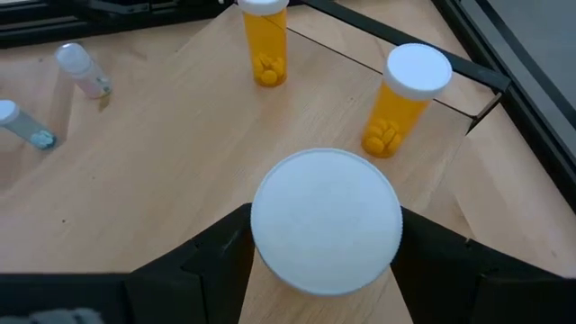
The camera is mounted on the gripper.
Horizontally, the white bottle at (x=76, y=63) is offset from the gripper to the left.
The white cap at (x=327, y=216) is located 1.1 inches from the end effector's fingertips.
The along-axis distance from the fingertips to the white bottle at (x=76, y=63) works out to 10.0 inches.
